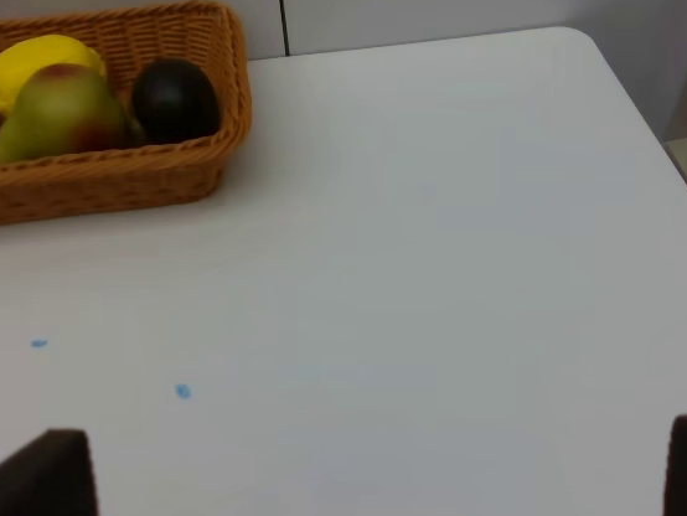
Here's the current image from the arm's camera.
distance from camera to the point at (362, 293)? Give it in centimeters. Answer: 49.7
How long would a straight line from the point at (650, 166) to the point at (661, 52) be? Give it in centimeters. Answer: 23.8
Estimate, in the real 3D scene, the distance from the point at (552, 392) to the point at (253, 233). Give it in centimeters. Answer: 23.5
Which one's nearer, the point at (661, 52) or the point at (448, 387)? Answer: point at (448, 387)
